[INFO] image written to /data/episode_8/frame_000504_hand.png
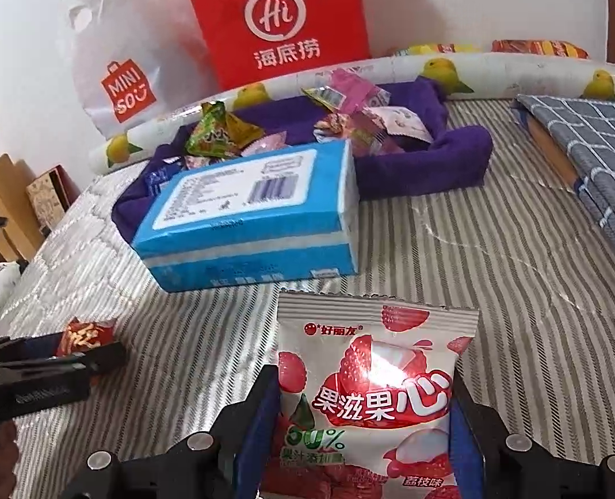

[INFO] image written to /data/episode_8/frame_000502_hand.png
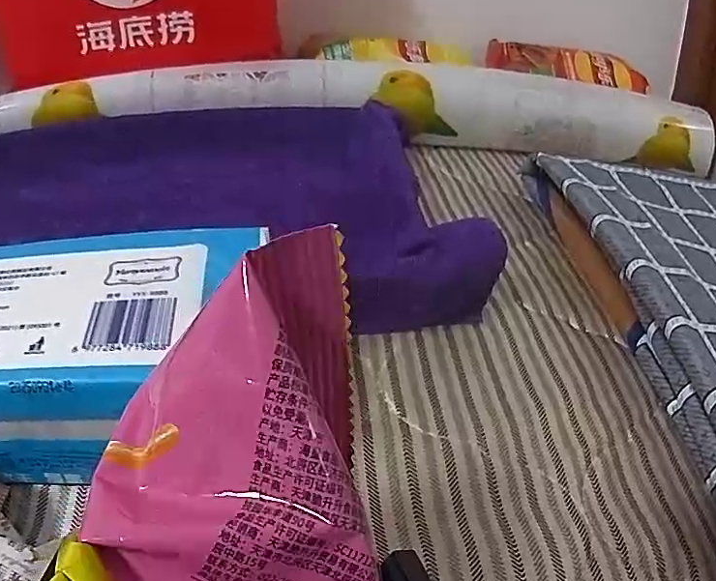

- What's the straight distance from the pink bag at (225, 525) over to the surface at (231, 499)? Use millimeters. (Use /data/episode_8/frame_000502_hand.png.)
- 4mm.
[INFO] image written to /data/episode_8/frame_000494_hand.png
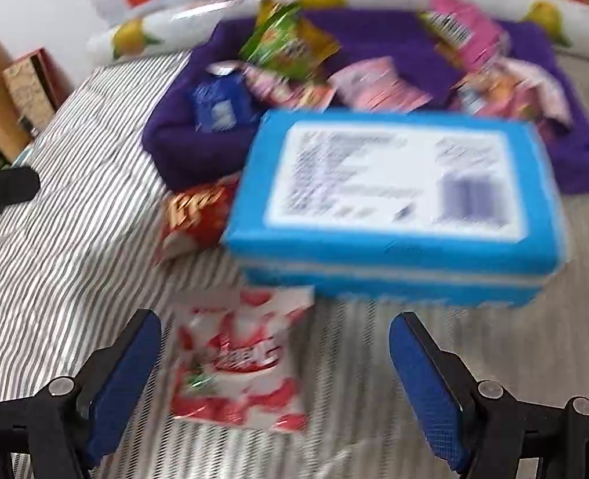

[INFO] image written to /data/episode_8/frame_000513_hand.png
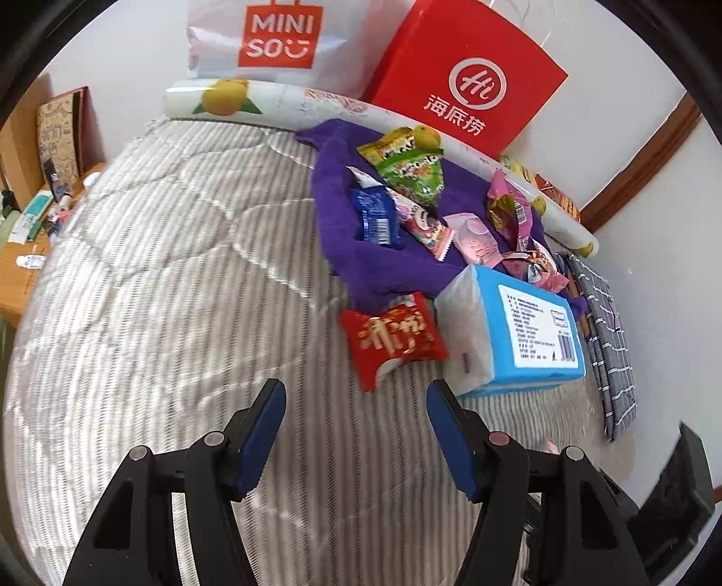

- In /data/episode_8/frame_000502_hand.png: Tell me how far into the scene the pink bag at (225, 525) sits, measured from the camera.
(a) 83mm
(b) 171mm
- a
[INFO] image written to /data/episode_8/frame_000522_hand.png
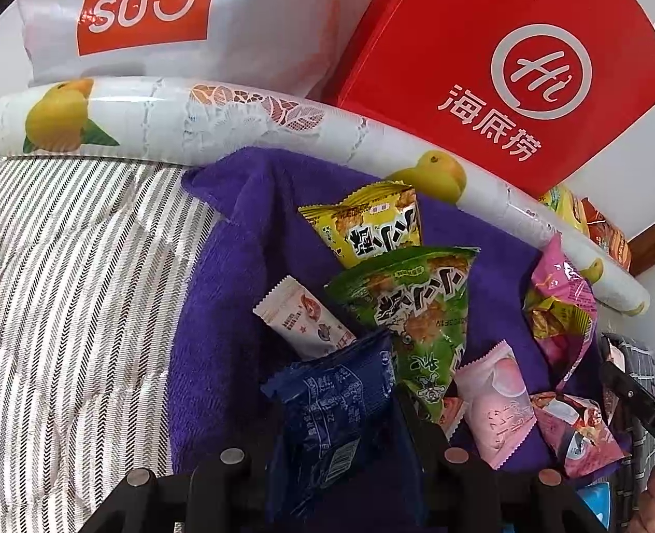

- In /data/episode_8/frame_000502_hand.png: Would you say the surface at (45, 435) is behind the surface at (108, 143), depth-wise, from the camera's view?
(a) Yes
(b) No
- b
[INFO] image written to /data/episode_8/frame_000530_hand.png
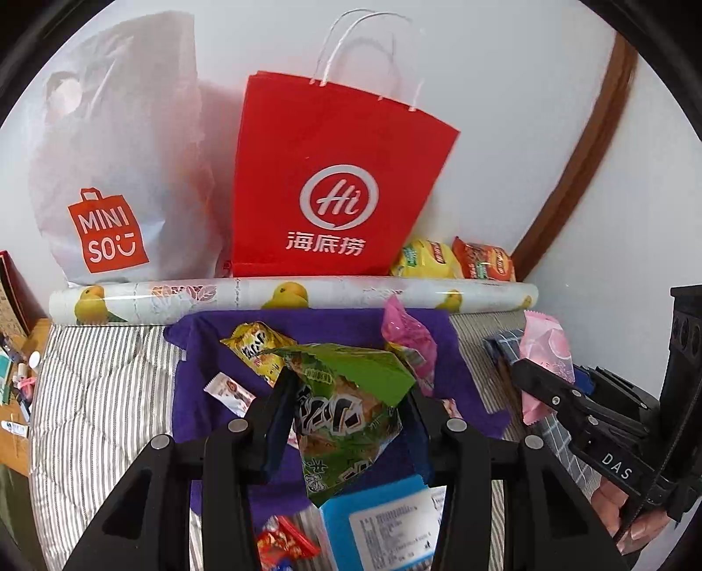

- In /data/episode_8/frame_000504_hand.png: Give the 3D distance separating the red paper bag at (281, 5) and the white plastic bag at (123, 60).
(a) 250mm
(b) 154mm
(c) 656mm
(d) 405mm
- a
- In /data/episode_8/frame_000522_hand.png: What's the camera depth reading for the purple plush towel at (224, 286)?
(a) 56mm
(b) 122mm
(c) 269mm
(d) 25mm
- b
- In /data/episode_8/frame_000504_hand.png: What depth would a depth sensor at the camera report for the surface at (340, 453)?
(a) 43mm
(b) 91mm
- b
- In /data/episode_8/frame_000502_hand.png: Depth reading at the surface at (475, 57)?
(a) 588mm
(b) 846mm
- a
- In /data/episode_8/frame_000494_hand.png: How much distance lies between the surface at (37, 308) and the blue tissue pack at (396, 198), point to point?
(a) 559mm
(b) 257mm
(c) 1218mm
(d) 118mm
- b
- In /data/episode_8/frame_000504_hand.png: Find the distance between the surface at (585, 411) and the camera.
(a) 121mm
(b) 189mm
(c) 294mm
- a
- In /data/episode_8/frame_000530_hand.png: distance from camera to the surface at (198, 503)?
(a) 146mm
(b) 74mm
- a
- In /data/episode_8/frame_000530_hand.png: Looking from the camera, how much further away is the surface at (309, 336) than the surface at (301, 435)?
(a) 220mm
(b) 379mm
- a
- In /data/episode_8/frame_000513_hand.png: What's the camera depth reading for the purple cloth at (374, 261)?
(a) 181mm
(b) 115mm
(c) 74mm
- a
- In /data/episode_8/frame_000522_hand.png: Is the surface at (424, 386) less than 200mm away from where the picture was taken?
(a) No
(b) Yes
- b
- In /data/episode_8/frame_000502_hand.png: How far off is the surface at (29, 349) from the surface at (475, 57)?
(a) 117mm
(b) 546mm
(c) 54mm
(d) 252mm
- b
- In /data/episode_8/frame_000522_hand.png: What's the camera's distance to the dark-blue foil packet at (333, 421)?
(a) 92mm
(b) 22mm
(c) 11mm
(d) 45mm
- a
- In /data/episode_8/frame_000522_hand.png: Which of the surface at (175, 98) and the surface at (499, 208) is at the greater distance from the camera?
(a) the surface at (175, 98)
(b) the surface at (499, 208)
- b
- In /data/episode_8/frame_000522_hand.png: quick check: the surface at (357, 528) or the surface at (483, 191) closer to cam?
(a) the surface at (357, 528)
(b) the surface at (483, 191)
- a
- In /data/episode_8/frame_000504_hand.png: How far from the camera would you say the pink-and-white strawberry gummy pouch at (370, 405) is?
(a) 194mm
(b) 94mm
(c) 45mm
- b
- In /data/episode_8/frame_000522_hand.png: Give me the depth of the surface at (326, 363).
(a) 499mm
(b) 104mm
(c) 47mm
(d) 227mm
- b
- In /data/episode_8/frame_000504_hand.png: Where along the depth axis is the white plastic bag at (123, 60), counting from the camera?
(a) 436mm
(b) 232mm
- a
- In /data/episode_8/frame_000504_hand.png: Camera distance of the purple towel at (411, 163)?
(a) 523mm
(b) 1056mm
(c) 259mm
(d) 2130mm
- c
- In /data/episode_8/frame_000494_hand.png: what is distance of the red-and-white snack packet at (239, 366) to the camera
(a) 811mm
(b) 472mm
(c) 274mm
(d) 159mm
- d
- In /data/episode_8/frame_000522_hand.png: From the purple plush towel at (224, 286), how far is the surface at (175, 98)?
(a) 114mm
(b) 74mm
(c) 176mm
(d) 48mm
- a
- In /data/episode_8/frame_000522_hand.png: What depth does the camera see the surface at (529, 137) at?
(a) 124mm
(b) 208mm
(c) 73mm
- b
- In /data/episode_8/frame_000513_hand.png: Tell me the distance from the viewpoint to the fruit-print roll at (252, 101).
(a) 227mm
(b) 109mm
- a
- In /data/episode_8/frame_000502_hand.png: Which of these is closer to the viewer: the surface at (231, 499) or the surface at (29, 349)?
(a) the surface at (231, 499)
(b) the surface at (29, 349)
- a
